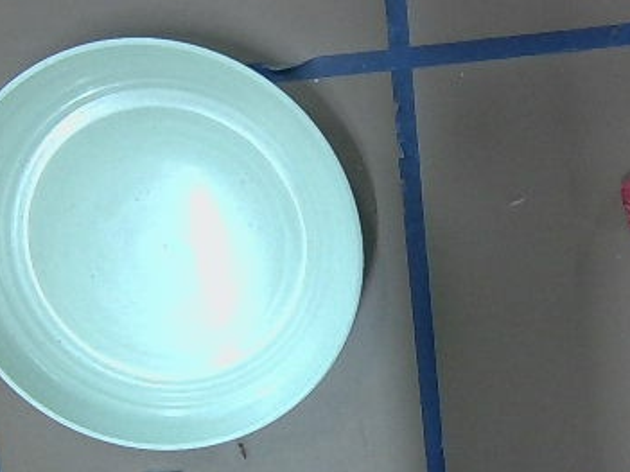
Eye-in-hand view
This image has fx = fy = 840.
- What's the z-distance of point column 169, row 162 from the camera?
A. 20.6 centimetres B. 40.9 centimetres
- B.
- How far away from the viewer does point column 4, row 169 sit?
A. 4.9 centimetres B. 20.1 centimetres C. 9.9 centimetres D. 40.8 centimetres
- D.
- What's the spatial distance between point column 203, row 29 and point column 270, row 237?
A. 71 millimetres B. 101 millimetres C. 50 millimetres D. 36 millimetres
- B.
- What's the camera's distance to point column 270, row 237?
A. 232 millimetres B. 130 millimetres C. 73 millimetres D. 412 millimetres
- D.
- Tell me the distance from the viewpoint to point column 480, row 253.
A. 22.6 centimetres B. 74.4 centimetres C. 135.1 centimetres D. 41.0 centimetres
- D.
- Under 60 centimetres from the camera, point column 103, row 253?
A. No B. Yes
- B.
